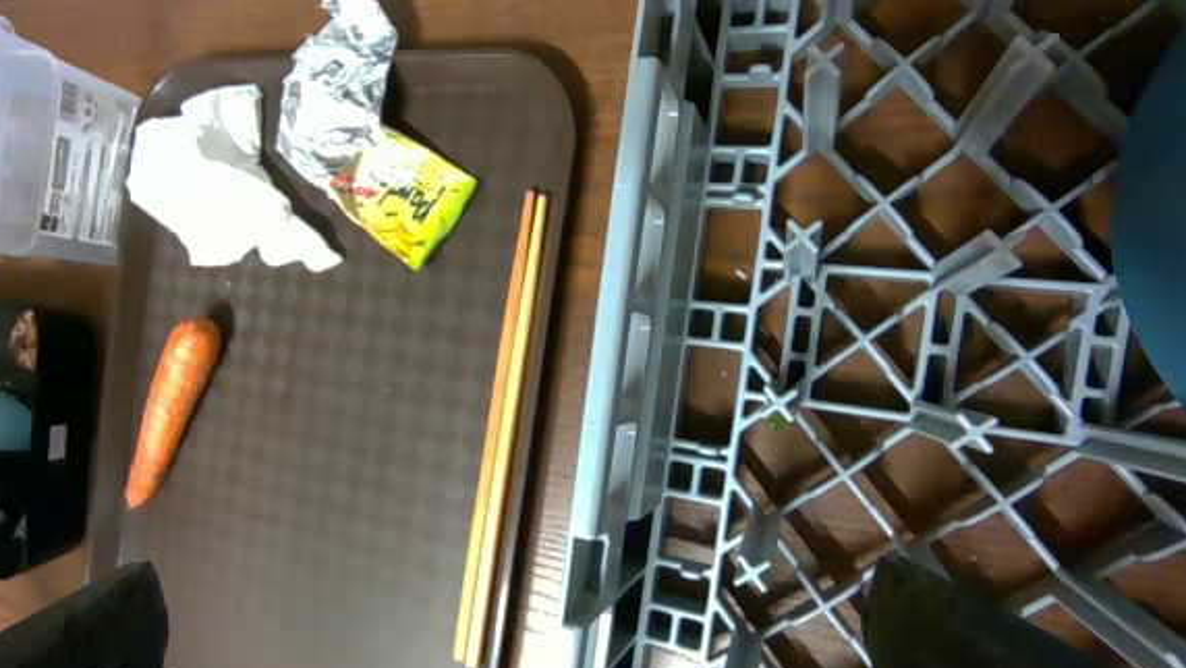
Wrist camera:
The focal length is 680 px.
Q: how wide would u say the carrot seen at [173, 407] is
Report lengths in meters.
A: 0.03 metres
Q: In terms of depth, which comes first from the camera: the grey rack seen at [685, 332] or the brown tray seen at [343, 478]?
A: the grey rack
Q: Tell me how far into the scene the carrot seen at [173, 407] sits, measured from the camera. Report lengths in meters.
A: 0.40 metres
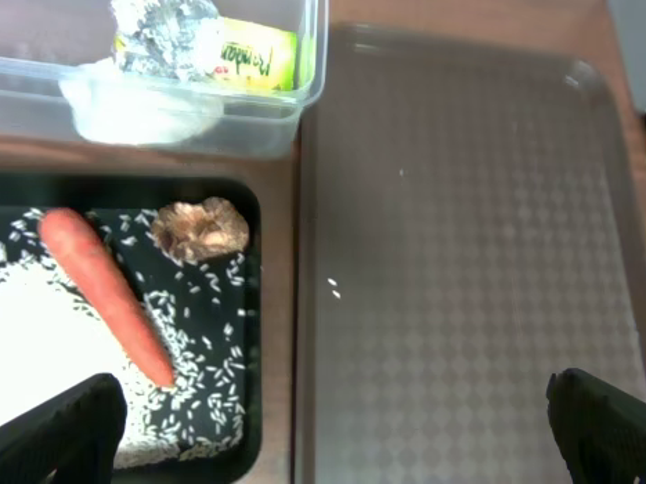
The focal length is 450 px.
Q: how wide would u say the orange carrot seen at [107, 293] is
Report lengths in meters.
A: 0.02 metres
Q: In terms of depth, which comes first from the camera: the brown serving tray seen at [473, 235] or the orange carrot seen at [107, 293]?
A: the orange carrot
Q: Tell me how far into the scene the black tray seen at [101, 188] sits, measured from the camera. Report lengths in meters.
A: 0.30 metres
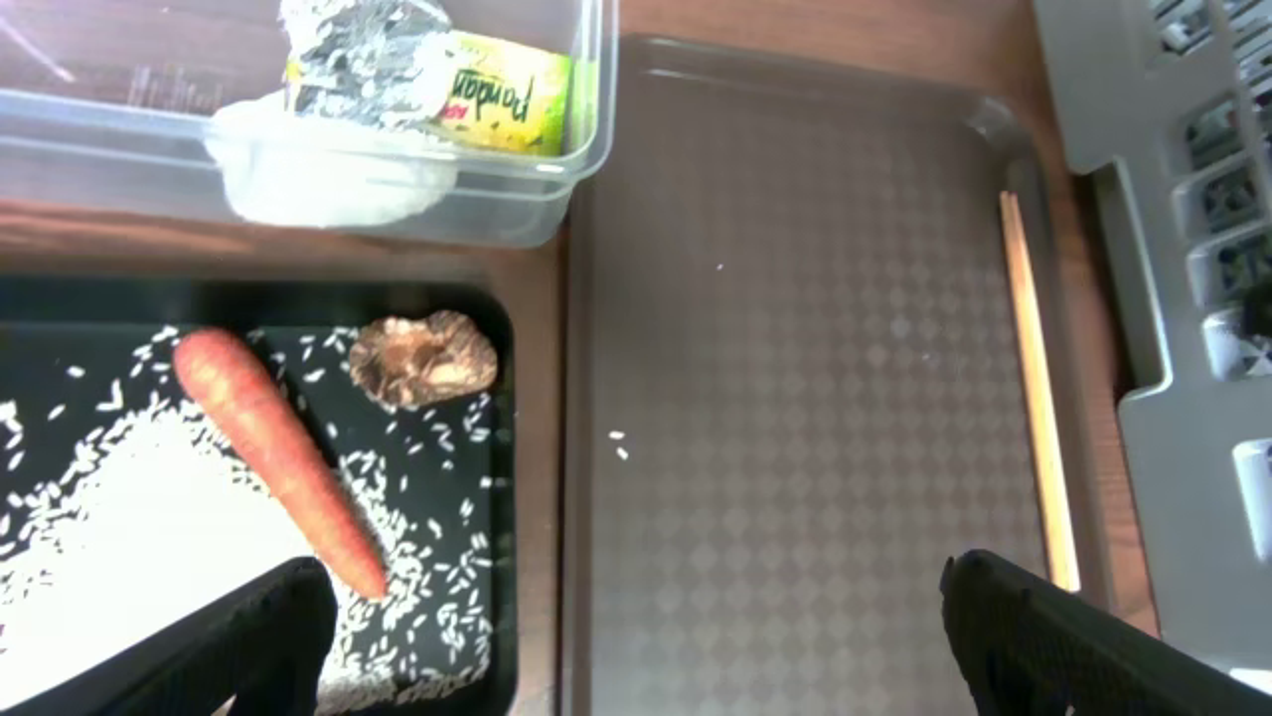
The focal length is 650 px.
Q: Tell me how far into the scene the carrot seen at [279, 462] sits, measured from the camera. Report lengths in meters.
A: 0.27 metres
